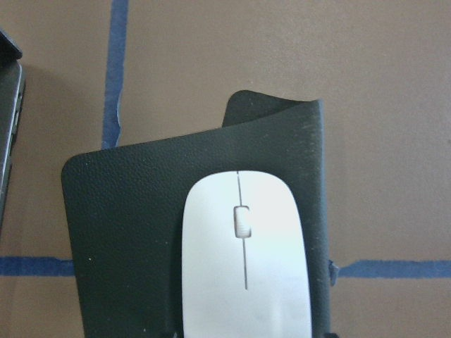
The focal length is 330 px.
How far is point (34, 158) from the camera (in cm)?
17.9
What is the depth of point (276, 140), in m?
0.185
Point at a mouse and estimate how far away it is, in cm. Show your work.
Position in the image: (244, 274)
Edges: (182, 254), (304, 254)
Apparent size = 304 − 182 = 122 px
True size ≈ 6.0 cm
Distance from the camera = focal length × true size / apparent size = 330 × 6.0 / 122 = 16.2 cm
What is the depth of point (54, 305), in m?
0.167
